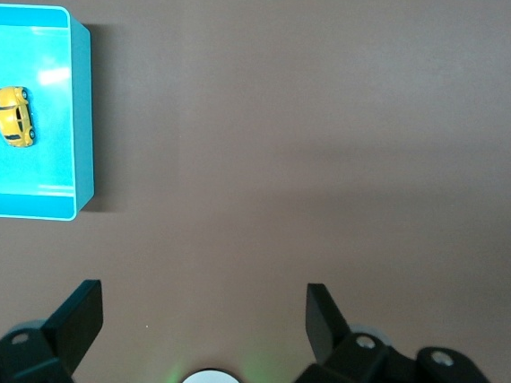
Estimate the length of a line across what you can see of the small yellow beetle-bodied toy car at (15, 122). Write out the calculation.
Actual span ≈ 10.2 cm
Opposite edges: (9, 87), (19, 146)
Span in the image = √((19 - 9)² + (146 - 87)²) = 60 px
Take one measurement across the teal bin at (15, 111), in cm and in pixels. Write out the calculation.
Actual span ≈ 32.4 cm
Opposite edges: (15, 4), (15, 216)
Span in the image = 216 - 4 = 212 px
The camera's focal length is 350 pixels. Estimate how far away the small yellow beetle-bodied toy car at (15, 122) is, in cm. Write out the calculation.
Depth = focal length · actual span / span in the image = 350 · 10.2 / 60 = 59.5 cm
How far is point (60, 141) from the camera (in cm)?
63.2
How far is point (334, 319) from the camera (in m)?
0.12
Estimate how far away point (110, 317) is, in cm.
69.7
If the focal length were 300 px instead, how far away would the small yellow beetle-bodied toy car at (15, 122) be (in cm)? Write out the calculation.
Depth = focal length · actual span / span in the image = 300 · 10.2 / 60 = 51.0 cm
